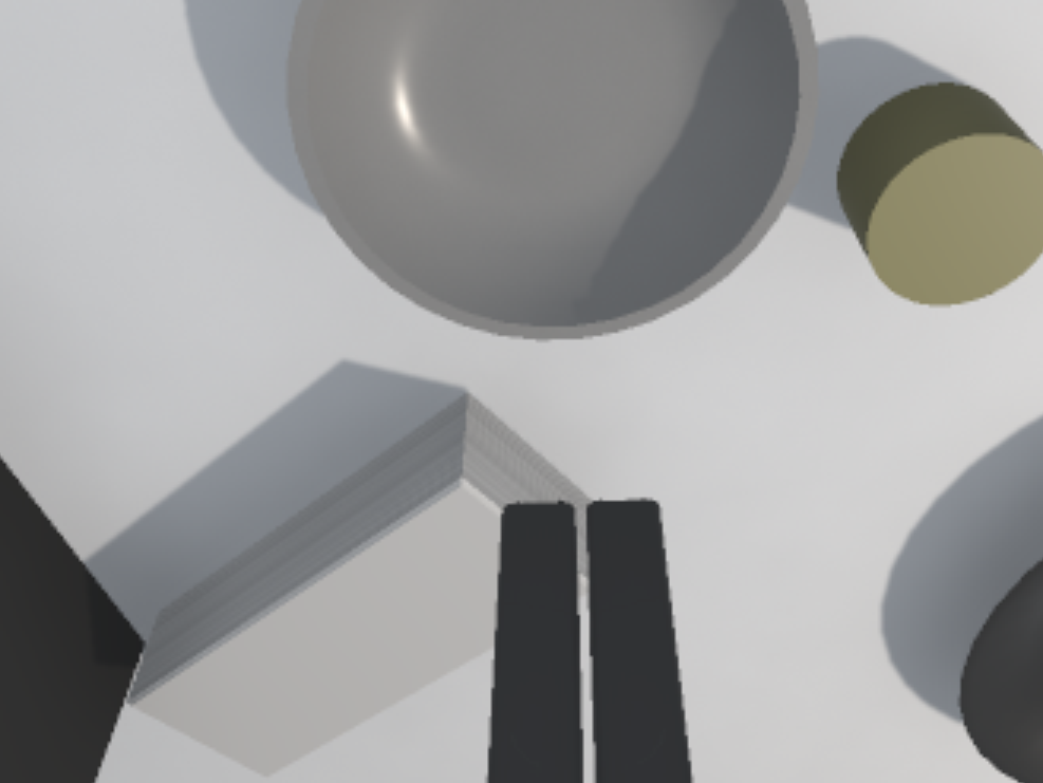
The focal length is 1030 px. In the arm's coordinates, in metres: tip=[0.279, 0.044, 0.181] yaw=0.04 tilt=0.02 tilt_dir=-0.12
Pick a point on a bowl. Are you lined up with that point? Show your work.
Bowl: at (553, 84)
Where the gripper would land: (555, 94)
Error right in the picture: about 0.000 m
Error up in the picture: about 0.002 m
Picture right, in the arm's axes = (cos(yaw), sin(yaw)) = (cos(0.04), sin(0.04)) = (0.999, 0.040)
Picture up, in the arm's axes = (-sin(yaw), cos(yaw)) = (-0.040, 0.999)
Move = error right * picture right + error up * picture up = 0.000 * (0.999, 0.040) + 0.002 * (-0.040, 0.999) = (0.000, 0.002) m
New position = tip + move = (0.279, 0.044) + (0.000, 0.002) = (0.279, 0.046) m
Distance to move = sqrt(0.000^2 + 0.002^2) = 0.002 m
Lined up (within 0.02 m)? 0.002 < 0.02, so yes
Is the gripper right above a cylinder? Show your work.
Cylinder: at (946, 194)
Where the gripper would land: (555, 94)
Error right in the picture: about 0.065 m
Error up in the picture: about -0.013 m
Picture right, in the arm's axes = (cos(yaw), sin(yaw)) = (cos(0.04), sin(0.04)) = (0.999, 0.040)
Picture up, in the arm's axes = (-sin(yaw), cos(yaw)) = (-0.040, 0.999)
Move = error right * picture right + error up * picture up = 0.065 * (0.999, 0.040) + (-0.013) * (-0.040, 0.999) = (0.065, -0.010) m
New position = tip + move = (0.279, 0.044) + (0.065, -0.010) = (0.344, 0.034) m
Distance to move = sqrt(0.065^2 + (-0.010)^2) = 0.066 m
Lined up (within 0.02 m)? 0.066 >= 0.02, so no
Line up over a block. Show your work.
Block: at (350, 597)
Where the gripper would land: (555, 94)
Error right in the picture: about -0.048 m
Error up in the picture: about -0.098 m
Picture right, in the arm's axes = (cos(yaw), sin(yaw)) = (cos(0.04), sin(0.04)) = (0.999, 0.040)
Picture up, in the arm's axes = (-sin(yaw), cos(yaw)) = (-0.040, 0.999)
Move = error right * picture right + error up * picture up = -0.048 * (0.999, 0.040) + (-0.098) * (-0.040, 0.999) = (-0.044, -0.100) m
New position = tip + move = (0.279, 0.044) + (-0.044, -0.100) = (0.235, -0.056) m
Distance to move = sqrt((-0.044)^2 + (-0.100)^2) = 0.109 m
Lined up already (within 0.02 m)? 0.109 >= 0.02, so no
